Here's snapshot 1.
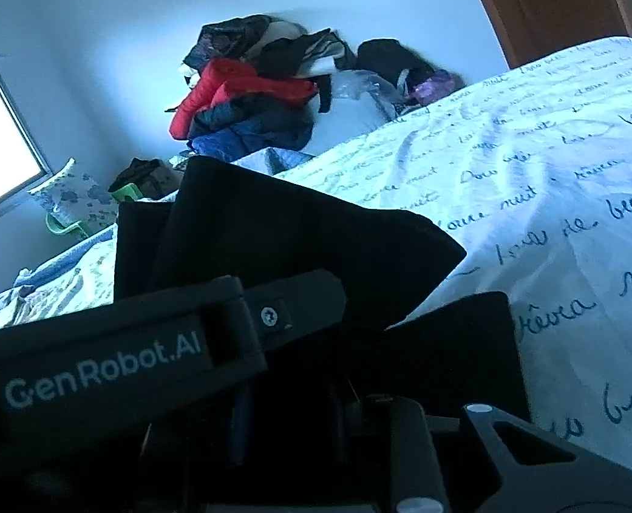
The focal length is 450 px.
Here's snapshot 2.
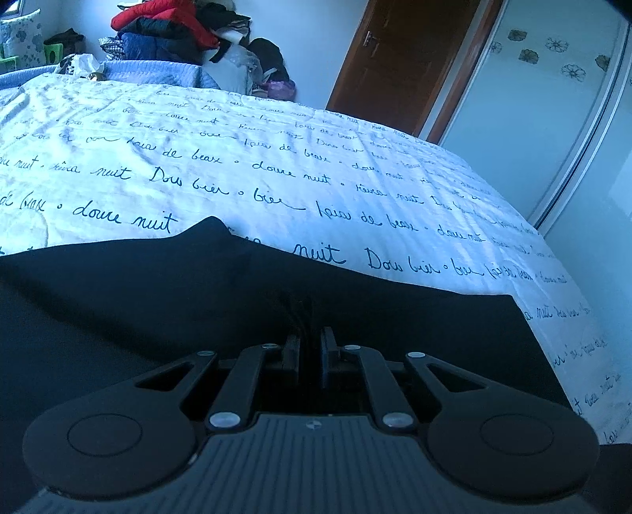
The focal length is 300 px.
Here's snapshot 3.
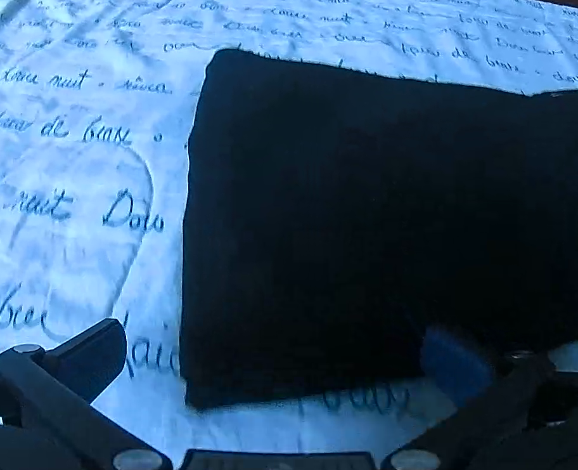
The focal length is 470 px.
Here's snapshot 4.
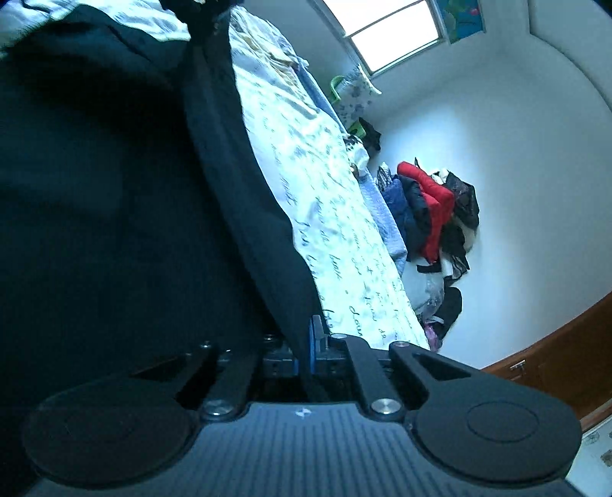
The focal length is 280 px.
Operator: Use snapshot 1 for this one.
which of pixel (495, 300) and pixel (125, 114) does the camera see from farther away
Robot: Pixel (125, 114)
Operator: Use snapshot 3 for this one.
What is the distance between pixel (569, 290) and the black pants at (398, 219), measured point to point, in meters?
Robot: ~0.08 meters
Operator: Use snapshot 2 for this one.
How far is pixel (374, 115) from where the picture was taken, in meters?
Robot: ~2.23 meters
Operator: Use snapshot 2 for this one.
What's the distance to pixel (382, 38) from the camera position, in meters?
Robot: ~1.75 meters
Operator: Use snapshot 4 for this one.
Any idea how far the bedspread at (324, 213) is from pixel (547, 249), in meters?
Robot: ~2.35 meters
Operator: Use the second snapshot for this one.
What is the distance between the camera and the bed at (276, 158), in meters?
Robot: ~0.34 meters
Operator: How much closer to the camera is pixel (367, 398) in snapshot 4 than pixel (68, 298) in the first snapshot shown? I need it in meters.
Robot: 0.73 meters
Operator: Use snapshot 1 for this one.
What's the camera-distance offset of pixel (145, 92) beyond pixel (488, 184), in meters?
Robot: ~2.34 meters
